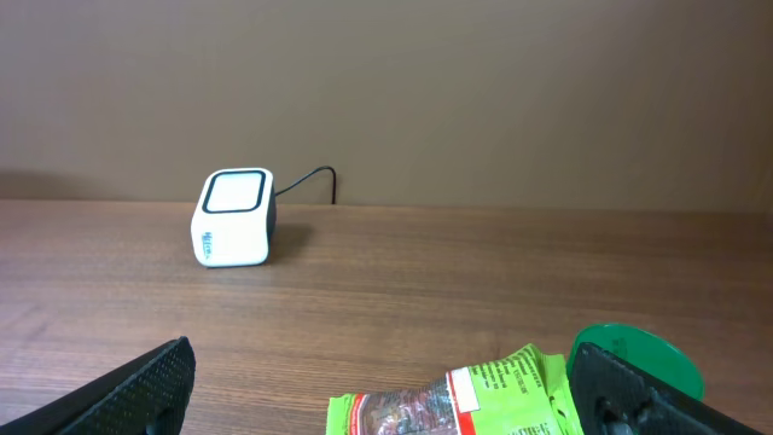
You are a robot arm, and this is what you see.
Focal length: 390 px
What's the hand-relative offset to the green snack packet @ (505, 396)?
It needs 0.07 metres right, 0.12 metres down and 0.09 metres forward.
